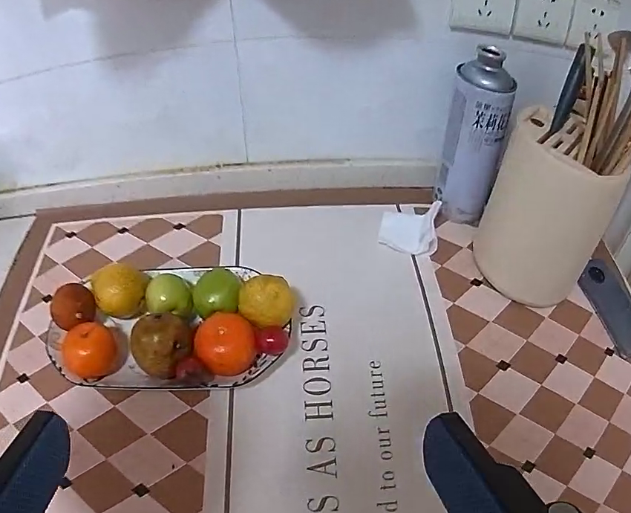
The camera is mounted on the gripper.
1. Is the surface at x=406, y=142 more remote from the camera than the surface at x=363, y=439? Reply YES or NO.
YES
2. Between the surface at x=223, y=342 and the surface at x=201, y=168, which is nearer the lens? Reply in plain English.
Should be the surface at x=223, y=342.
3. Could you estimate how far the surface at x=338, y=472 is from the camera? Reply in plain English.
Estimated at 39.5 cm.
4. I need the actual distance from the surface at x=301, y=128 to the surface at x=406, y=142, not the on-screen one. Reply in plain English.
About 15.2 cm, straight-line.
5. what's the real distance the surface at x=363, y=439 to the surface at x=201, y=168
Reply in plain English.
Around 42.7 cm.
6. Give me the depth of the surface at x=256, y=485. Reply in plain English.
Roughly 38.2 cm.
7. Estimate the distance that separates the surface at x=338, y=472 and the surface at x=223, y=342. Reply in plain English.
About 16.6 cm apart.
